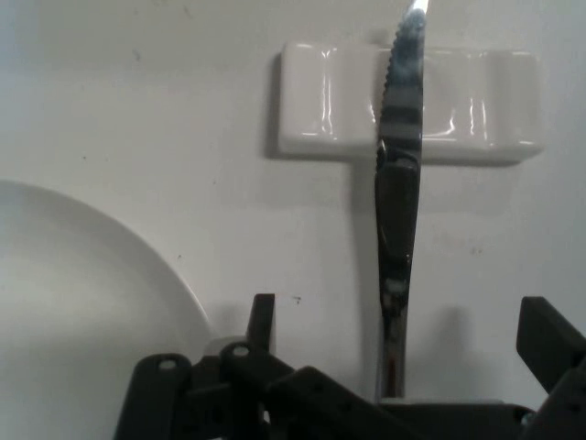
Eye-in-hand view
What is the distance between the camera and the surface at column 152, row 353?

21.5 cm

What is the distance between the camera and the surface at column 426, row 228?

23.3 cm

What is the distance between the camera and the surface at column 463, row 337?

23.2 cm

